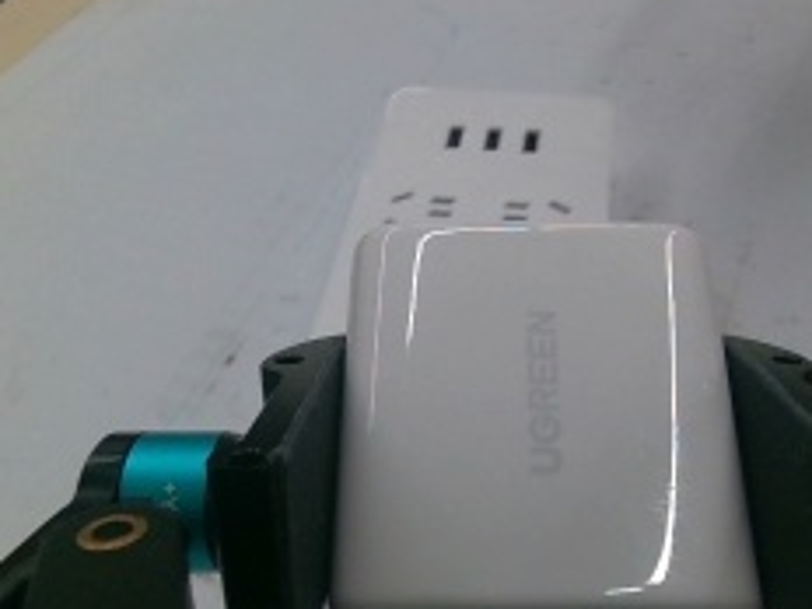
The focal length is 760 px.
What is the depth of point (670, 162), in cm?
31.1
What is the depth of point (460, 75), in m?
0.354
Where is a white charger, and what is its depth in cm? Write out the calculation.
Location: (540, 502)
Opposite edges: (341, 498), (740, 498)
Apparent size = 740 - 341 = 399 px
Physical size: about 4.1 cm
Distance from the camera = focal length * physical size / apparent size = 760 * 4.1 / 399 = 7.8 cm
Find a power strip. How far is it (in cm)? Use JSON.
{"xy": [491, 159], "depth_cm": 27.2}
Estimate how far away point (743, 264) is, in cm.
27.6
